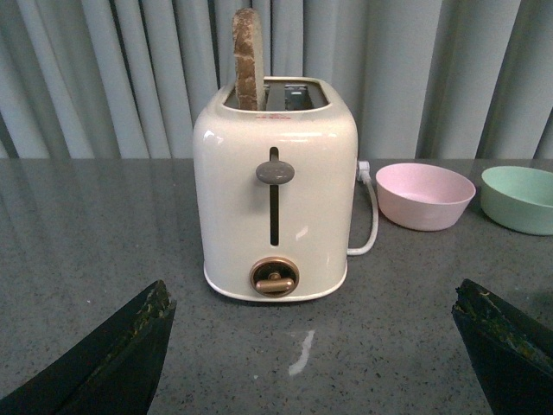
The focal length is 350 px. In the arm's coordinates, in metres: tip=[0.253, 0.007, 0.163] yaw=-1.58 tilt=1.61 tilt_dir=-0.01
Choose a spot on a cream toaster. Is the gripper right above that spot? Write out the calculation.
Cream toaster: at (275, 191)
Where the gripper would land: below the image
Error right in the image ≈ -0.009 m
Error up in the image ≈ 0.134 m
Image right, in the arm's axes = (cos(yaw), sin(yaw)) = (cos(-1.58), sin(-1.58)) = (-0.009, -1.000)
Image up, in the arm's axes = (-sin(yaw), cos(yaw)) = (1.000, -0.009)
Move = error right × image right + error up × image up = -0.009 × (-0.009, -1.000) + 0.134 × (1.000, -0.009) = (0.134, 0.008) m
Target = tip + move = (0.253, 0.007) + (0.134, 0.008) = (0.387, 0.015) m
Distance to move = √(0.134² + 0.008²) = 0.134 m
Lined up (within 0.02 m)? 0.134 ≥ 0.02, so no
